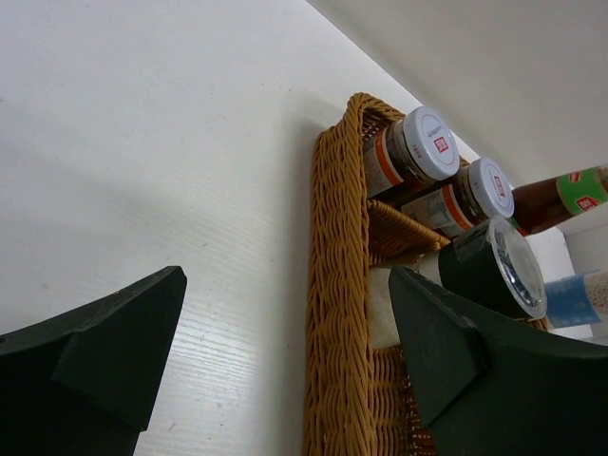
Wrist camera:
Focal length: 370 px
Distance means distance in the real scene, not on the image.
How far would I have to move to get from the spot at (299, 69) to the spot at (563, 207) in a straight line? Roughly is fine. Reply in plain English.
It comes to 30 cm.
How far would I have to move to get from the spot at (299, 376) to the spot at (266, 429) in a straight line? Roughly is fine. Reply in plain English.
It comes to 4 cm.
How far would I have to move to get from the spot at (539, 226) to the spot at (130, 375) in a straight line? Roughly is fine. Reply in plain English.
It comes to 40 cm.
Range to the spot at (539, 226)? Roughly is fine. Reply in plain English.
Maybe 37 cm.
